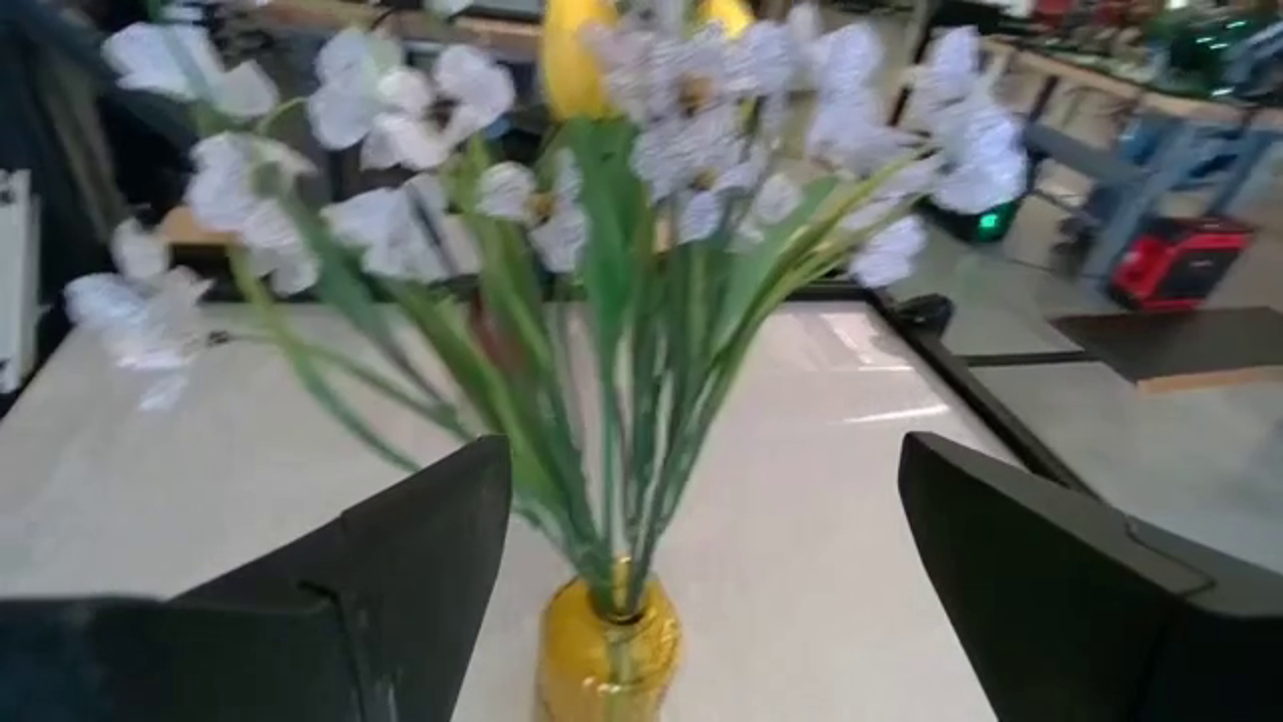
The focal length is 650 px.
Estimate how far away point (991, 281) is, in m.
3.040
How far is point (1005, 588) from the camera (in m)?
0.081
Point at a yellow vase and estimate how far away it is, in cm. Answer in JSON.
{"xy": [608, 656], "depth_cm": 25.9}
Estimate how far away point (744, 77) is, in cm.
14.9
